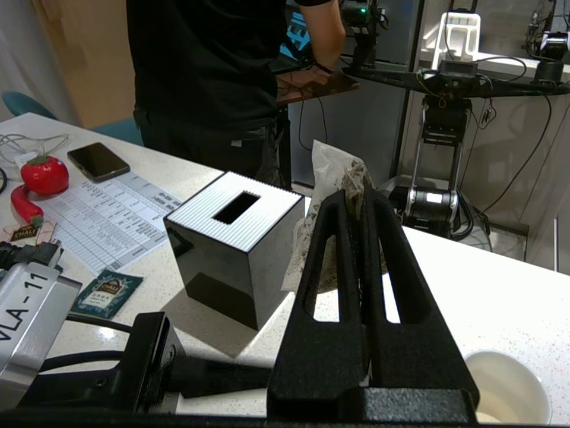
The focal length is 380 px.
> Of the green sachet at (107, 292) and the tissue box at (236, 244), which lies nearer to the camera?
The tissue box is closest.
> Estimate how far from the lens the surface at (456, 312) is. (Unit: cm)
Approximately 52.7 cm.
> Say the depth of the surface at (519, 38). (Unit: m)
The camera is 1.588 m from the surface at (519, 38).
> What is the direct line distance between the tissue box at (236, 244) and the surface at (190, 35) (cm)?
It's about 61.2 cm.
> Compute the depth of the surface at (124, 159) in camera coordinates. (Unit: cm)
Approximately 93.1 cm.
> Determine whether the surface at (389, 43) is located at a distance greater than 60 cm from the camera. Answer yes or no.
yes
